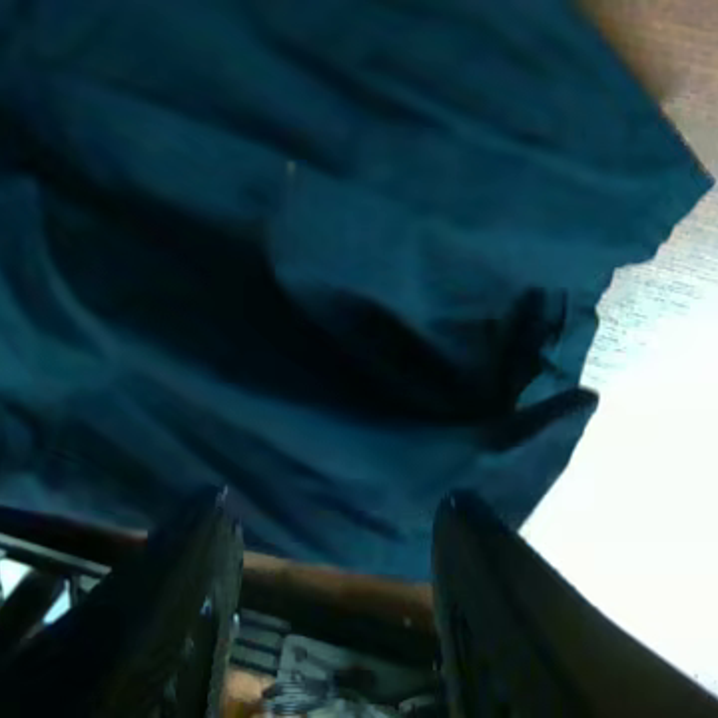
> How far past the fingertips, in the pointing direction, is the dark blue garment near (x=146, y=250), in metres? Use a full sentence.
The fingertips would draw level with the dark blue garment near (x=146, y=250) after a forward move of 0.158m.
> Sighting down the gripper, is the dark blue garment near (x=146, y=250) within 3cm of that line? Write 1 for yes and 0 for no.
0
